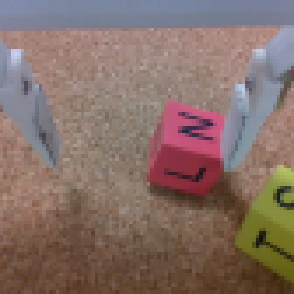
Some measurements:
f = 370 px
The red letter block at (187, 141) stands 4 centimeters high.
